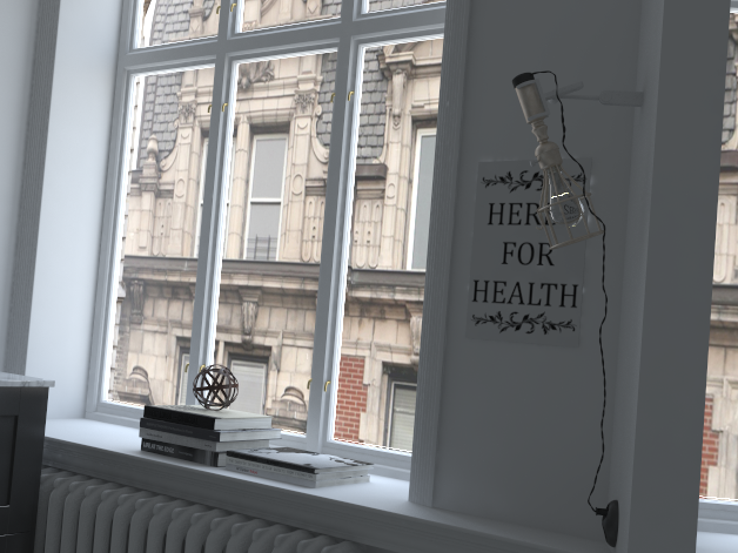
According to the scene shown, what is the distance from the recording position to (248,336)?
11.9ft

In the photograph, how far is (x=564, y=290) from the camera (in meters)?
2.56

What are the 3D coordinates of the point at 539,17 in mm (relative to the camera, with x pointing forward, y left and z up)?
(2666, -431, 657)

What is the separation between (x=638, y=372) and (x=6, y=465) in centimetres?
197

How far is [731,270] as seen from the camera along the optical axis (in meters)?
2.81

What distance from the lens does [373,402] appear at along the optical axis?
3292 mm

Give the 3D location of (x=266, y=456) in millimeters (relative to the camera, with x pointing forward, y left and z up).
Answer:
(3015, 299, -522)

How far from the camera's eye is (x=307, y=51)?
3548 mm

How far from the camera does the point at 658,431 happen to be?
7.04ft

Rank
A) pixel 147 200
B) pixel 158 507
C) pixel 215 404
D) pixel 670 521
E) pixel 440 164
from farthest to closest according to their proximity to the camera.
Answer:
pixel 147 200 > pixel 215 404 > pixel 158 507 > pixel 440 164 > pixel 670 521

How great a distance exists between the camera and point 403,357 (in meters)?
3.24

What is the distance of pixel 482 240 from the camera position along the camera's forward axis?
2706 mm

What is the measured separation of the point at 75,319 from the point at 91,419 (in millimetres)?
394

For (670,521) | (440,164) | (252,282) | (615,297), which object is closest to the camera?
(670,521)

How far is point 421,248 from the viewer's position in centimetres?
324

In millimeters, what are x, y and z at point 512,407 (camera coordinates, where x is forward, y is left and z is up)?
(2618, -355, -326)

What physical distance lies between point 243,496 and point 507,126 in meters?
1.25

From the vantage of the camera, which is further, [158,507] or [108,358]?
[108,358]

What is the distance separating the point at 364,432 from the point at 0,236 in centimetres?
158

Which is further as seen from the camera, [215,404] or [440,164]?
[215,404]

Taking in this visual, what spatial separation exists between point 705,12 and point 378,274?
1.42 meters

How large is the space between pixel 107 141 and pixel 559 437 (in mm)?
2335

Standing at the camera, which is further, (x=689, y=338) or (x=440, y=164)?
(x=440, y=164)
